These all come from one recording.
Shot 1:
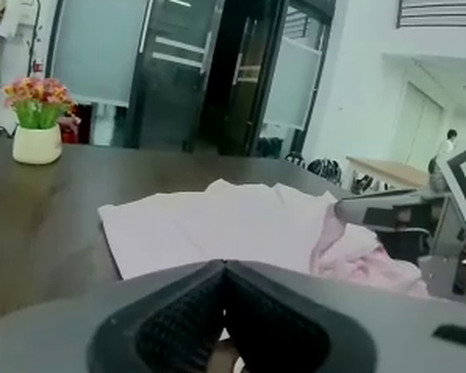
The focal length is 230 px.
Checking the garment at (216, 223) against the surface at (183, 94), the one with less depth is the garment at (216, 223).
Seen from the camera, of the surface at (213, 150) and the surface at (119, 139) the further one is the surface at (213, 150).
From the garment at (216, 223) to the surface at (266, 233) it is 8.6cm.
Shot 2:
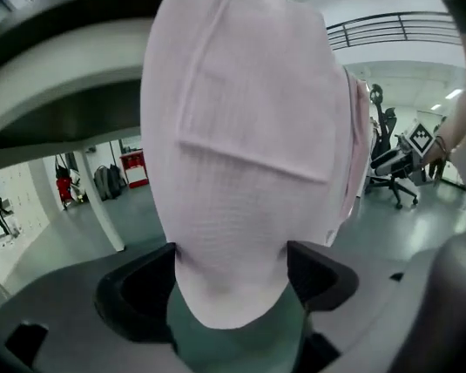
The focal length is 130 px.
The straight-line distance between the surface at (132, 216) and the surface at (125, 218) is 8.2cm.
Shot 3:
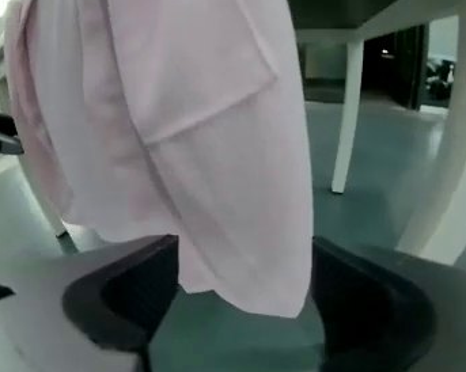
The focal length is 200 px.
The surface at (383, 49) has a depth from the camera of 207.4cm.
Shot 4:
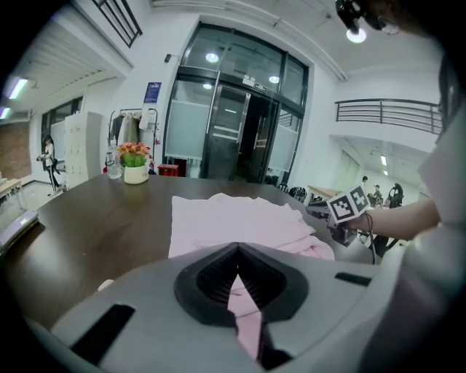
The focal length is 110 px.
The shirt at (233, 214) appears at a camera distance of 34.4cm.
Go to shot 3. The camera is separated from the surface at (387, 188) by 82.9cm.
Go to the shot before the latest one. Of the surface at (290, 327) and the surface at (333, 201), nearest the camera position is the surface at (290, 327).
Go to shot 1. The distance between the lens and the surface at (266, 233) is 40.5cm.
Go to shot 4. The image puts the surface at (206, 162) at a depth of 251.3cm.
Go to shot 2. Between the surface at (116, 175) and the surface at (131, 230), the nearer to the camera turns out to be the surface at (131, 230).
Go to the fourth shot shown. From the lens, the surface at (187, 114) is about 206.5cm away.
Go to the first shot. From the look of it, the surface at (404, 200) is 21.2cm from the camera.
